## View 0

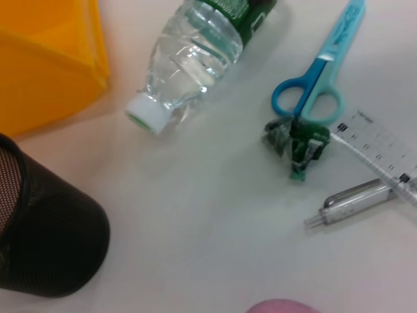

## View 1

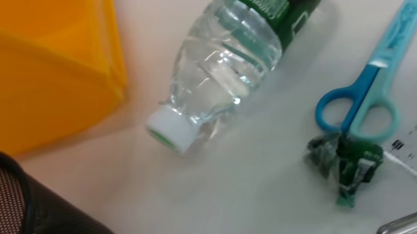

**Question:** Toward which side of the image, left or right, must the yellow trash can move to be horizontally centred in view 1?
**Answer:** right

